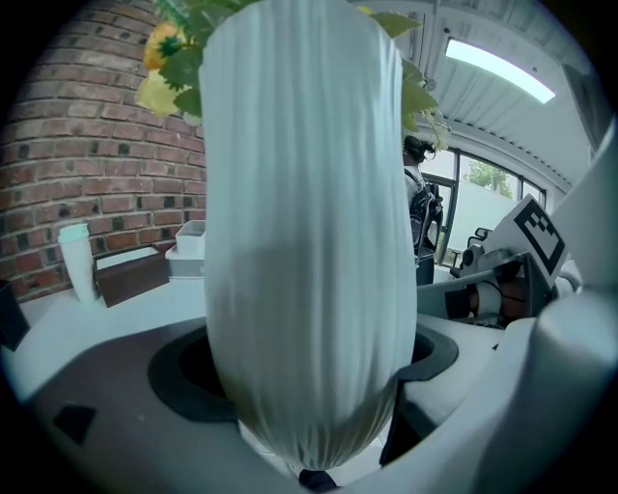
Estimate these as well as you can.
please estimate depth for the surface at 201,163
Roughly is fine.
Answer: About 48 cm
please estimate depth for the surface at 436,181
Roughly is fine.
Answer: About 182 cm
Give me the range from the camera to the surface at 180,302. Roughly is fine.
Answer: About 28 cm
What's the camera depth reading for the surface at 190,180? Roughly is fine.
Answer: About 46 cm
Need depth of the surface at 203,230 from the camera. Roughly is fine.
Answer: About 47 cm
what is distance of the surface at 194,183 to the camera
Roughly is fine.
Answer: About 48 cm
